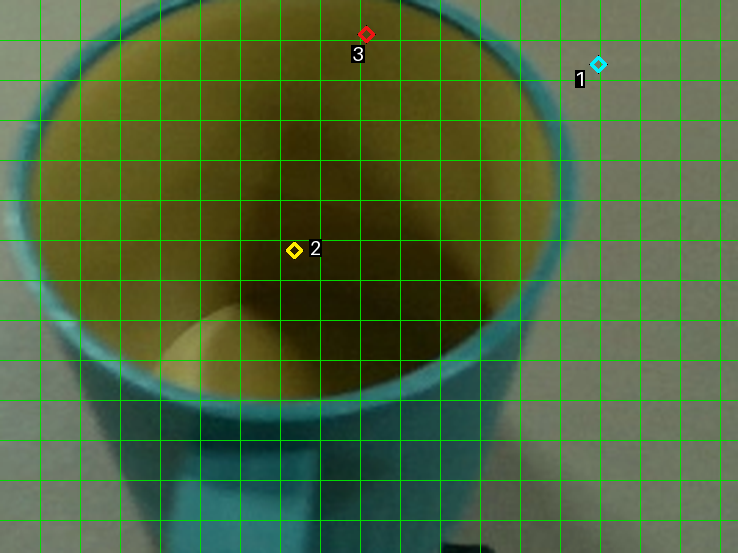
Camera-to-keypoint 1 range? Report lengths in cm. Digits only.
30.5
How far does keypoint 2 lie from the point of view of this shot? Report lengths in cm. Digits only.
24.0
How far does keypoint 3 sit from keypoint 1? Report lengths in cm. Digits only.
13.7
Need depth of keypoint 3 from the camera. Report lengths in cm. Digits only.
18.5
